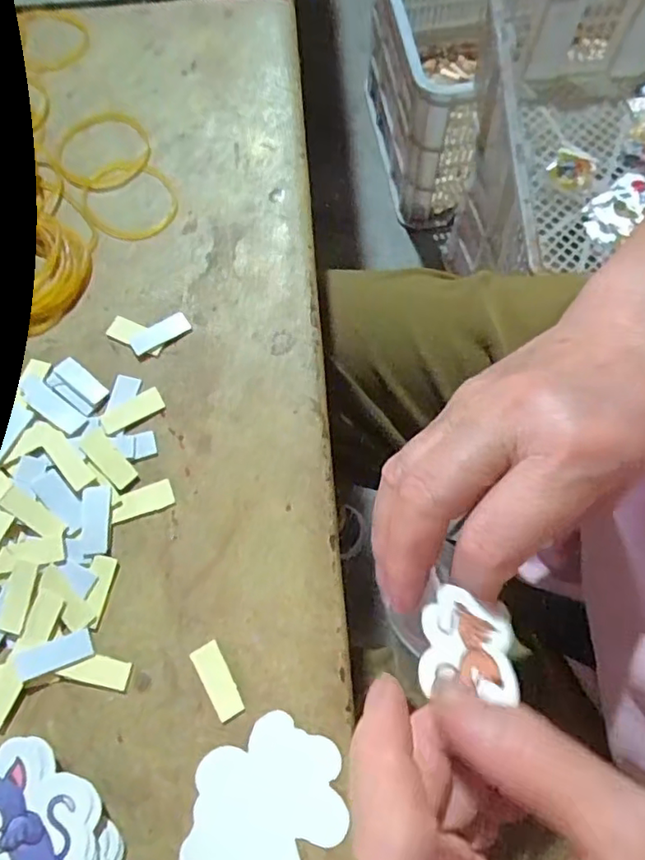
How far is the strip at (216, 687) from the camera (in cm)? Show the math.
Endpoints: (201, 646), (234, 717)
Physical span ≈ 3.1 cm
Span in the image = √((234 - 201)² + (717 - 646)²) = 78 px
Focal length ≈ 590 px
Distance = focal length · physical span / span in the image = 590 · 3.1 / 78 = 23.4 cm
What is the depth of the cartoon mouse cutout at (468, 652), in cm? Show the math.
Endpoints: (440, 585), (518, 706)
Physical span ≈ 4.6 cm
Span in the image = √((518 - 440)² + (706 - 585)²) = 144 px
Distance = focal length · physical span / span in the image = 590 · 4.6 / 144 = 18.8 cm
